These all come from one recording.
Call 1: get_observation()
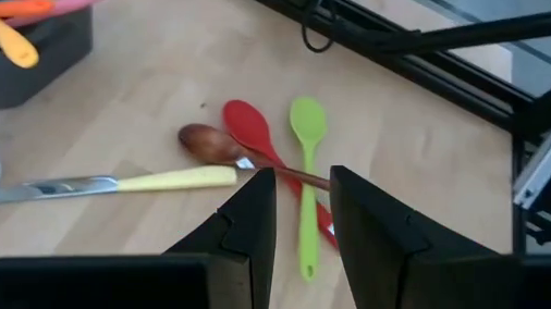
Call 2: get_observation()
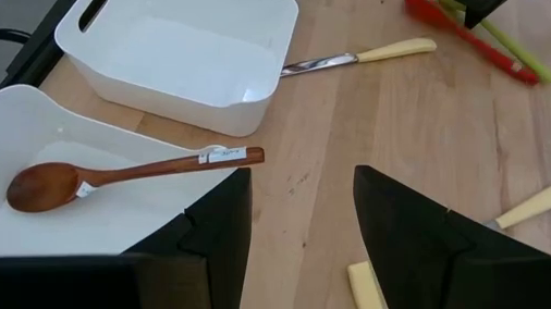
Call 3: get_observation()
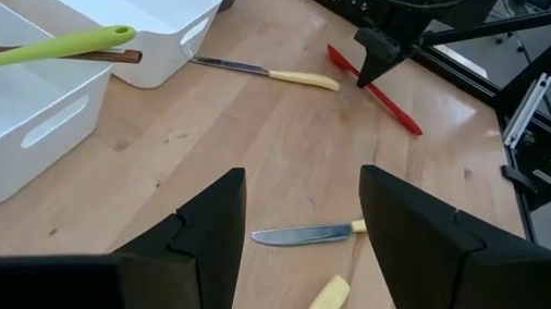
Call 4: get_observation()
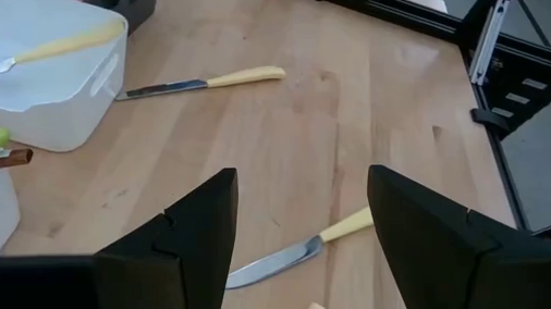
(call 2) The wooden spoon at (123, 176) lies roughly 8.1 inches from the fingertips.
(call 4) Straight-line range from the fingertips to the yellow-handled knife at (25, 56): 14.1 inches.
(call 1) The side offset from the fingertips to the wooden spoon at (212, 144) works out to 2.6 inches left.
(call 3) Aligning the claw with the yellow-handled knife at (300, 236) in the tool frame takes 0.7 inches right and 6.1 inches down.
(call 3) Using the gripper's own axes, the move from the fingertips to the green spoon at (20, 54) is 7.7 inches left, 0.4 inches up and 6.4 inches forward.
